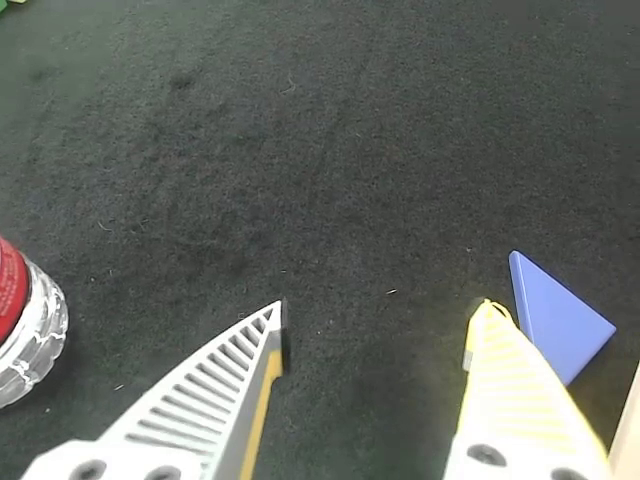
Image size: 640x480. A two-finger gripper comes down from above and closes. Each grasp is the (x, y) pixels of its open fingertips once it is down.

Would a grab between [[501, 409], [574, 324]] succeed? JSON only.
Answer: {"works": false, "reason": "finger_hits_object"}

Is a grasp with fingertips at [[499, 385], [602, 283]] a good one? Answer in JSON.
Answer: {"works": true}

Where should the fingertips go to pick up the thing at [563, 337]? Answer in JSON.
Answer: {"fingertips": [[496, 350], [574, 278]]}

